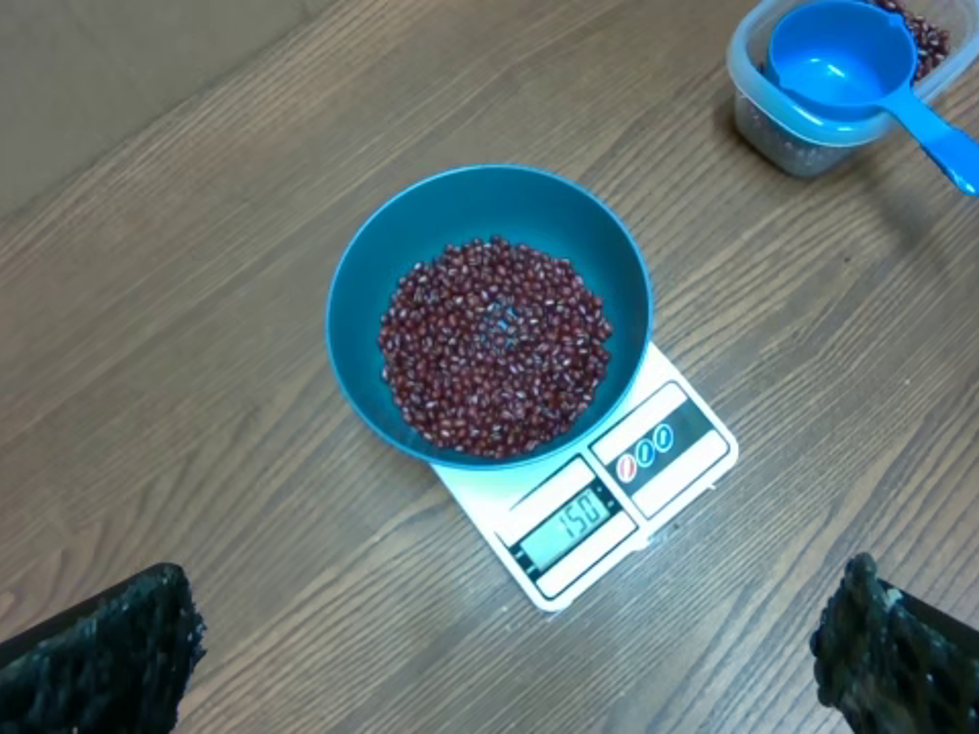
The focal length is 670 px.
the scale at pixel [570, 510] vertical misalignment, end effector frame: Down 0.17 m
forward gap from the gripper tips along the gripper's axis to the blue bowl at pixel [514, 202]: 0.32 m
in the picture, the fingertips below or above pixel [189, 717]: Above
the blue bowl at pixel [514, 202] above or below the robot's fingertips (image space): Above
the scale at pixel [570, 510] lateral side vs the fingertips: Right
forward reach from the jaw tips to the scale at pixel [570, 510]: 0.24 m
